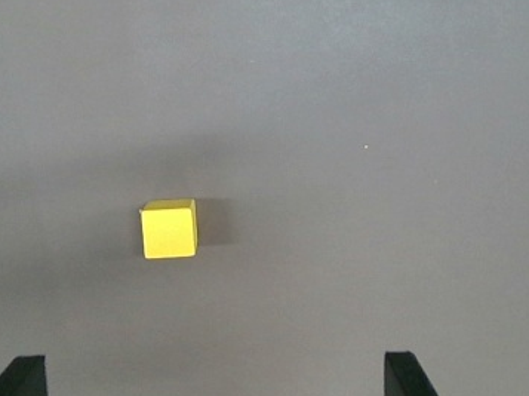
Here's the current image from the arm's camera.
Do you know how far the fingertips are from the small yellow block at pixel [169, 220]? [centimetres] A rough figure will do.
40 cm
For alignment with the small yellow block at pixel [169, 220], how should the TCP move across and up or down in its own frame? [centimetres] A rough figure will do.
left: 7 cm, down: 5 cm
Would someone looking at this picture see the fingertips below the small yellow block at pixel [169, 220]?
yes
